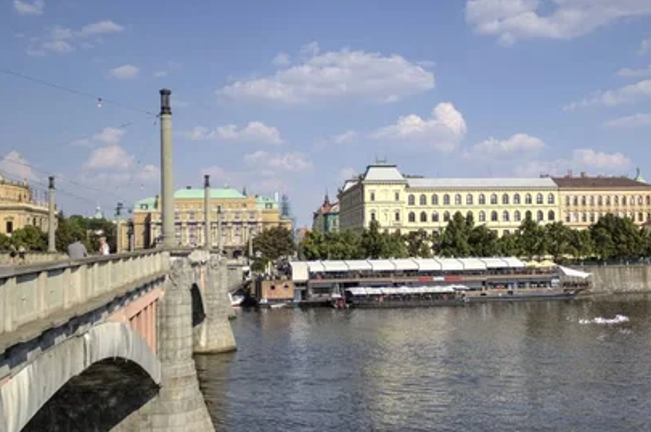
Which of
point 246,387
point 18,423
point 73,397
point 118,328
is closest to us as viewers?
point 18,423

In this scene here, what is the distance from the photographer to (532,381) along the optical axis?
179 ft

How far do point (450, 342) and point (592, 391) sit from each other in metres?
24.9

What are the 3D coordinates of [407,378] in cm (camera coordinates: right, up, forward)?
(575, -1139, 5681)

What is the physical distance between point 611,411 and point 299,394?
18.7 metres

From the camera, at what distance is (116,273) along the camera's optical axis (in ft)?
81.3

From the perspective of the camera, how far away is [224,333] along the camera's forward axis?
74.0 m

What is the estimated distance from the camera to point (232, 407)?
4788 cm

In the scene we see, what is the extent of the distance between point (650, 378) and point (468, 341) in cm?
2308

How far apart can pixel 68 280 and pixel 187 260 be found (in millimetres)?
17725

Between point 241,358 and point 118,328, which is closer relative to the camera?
point 118,328

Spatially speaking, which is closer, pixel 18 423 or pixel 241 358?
pixel 18 423

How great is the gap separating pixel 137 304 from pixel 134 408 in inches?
270

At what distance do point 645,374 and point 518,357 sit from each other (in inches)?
446

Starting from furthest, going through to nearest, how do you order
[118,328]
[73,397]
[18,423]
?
[73,397], [118,328], [18,423]

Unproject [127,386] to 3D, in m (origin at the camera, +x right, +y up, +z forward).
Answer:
(-7.80, -6.73, 32.09)

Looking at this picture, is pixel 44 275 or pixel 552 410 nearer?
pixel 44 275

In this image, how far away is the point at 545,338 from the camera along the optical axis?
7913 cm

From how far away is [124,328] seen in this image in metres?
24.9

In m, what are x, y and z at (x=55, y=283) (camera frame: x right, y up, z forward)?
(-5.90, -1.48, 17.81)

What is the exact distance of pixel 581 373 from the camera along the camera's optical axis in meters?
58.1

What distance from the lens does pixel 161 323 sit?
3484 centimetres

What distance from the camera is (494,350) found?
69758 mm
